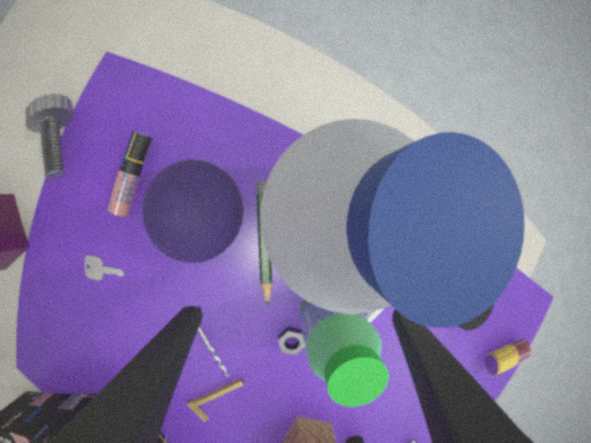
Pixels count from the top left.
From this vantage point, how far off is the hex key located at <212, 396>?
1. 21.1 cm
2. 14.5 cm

1.

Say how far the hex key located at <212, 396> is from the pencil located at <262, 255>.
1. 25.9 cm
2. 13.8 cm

2.

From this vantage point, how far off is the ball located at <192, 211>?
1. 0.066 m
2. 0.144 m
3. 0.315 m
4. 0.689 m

2.

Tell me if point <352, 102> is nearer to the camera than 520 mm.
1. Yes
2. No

1.

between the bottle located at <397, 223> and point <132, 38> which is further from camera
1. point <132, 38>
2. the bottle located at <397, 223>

1.

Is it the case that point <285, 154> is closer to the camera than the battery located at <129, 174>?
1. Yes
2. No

1.

